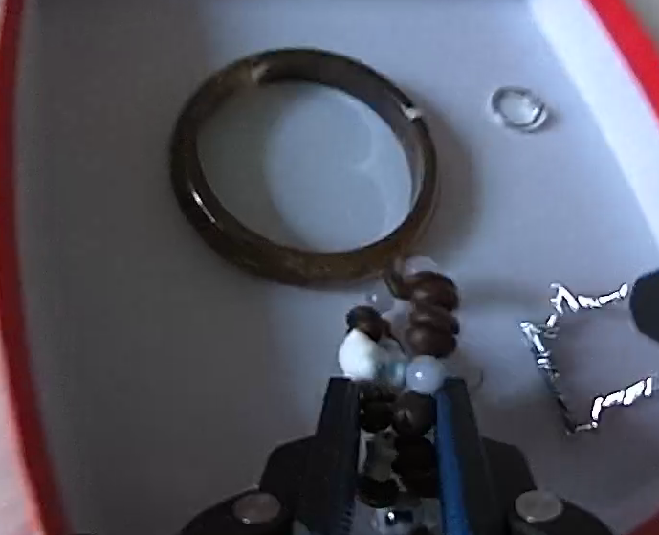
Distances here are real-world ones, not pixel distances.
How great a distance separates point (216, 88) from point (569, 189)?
12.0cm

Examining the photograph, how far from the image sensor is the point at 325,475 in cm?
8.8

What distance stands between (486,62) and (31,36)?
15.6 centimetres

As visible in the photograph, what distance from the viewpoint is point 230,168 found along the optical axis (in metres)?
0.156

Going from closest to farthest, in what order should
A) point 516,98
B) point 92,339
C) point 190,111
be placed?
1. point 92,339
2. point 190,111
3. point 516,98

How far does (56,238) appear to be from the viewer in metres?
0.136

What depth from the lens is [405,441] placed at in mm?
114

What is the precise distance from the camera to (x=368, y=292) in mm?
153

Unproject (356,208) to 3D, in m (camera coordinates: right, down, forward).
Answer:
(0.007, -0.016, 0.162)

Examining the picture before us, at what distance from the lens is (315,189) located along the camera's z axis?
161 mm

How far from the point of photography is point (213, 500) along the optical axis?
0.407 ft

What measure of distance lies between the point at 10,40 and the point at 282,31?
9.0 cm

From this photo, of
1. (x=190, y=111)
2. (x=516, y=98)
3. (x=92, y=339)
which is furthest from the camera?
(x=516, y=98)

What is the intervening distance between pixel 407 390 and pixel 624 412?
84 millimetres

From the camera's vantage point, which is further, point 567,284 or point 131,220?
point 567,284

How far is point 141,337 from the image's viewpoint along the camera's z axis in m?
0.134

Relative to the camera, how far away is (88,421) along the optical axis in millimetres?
122

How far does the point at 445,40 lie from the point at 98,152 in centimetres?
12.8

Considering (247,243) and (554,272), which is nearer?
(247,243)

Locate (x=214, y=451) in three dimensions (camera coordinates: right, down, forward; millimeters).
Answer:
(-27, 42, 128)

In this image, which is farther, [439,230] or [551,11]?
[551,11]

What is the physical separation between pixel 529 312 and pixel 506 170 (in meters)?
0.049

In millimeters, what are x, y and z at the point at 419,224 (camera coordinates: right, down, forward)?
(24, -12, 157)
